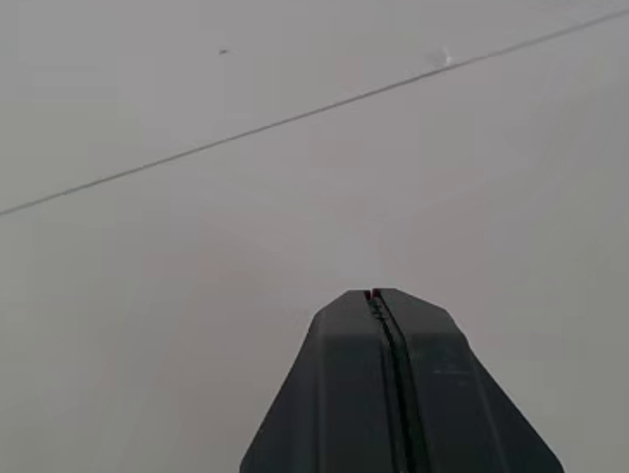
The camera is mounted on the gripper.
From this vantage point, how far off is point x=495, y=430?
About 6.5 centimeters from the camera.
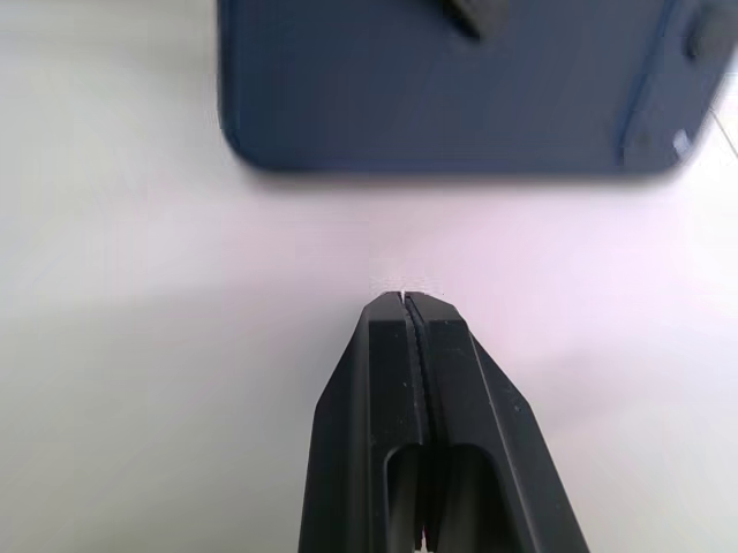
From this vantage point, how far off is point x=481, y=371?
About 6.6 centimeters from the camera.
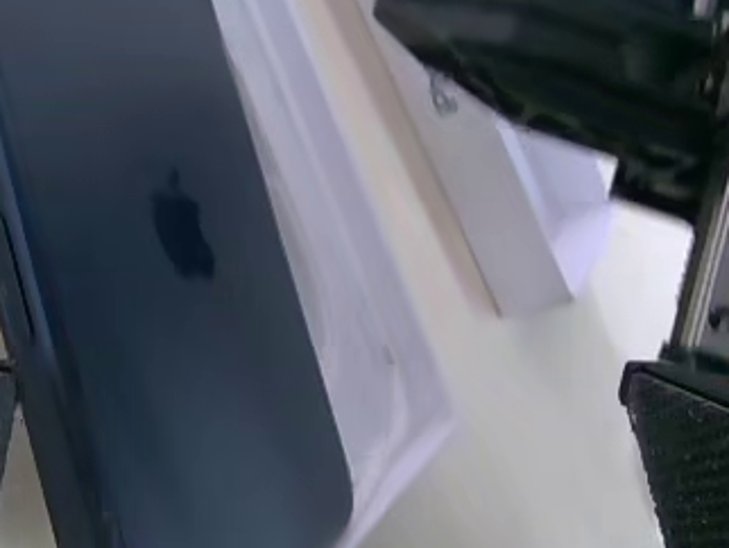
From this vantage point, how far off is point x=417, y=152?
About 31.3 centimeters from the camera.
